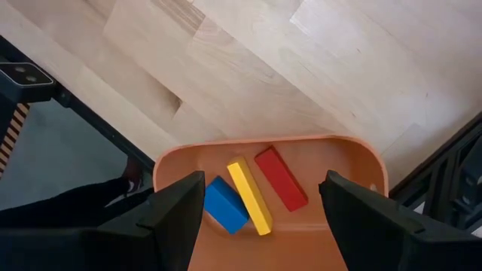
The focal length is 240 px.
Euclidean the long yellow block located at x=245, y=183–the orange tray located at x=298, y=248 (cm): 9.5
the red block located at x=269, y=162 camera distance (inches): 10.7
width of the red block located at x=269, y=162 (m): 0.027
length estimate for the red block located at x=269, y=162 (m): 0.078
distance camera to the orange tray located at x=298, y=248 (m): 0.273
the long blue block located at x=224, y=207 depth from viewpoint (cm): 28.0
